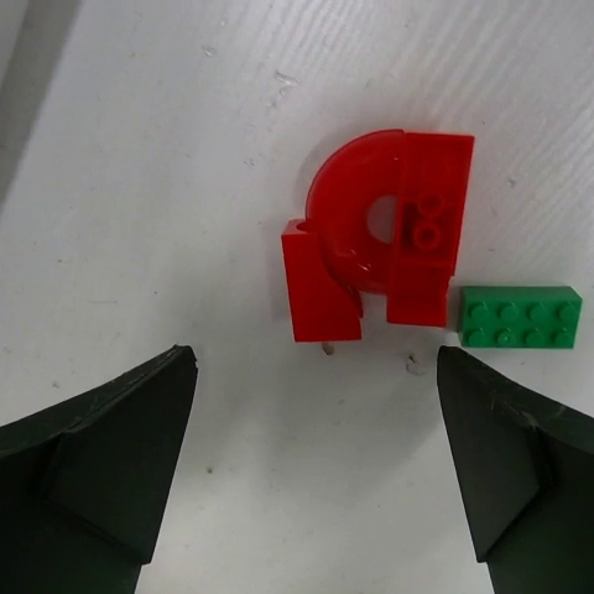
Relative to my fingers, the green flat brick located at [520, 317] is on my right.
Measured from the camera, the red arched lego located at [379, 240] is 13 centimeters away.
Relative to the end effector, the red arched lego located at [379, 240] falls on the right.
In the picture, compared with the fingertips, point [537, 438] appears lower.
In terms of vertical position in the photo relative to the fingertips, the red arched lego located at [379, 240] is further up.
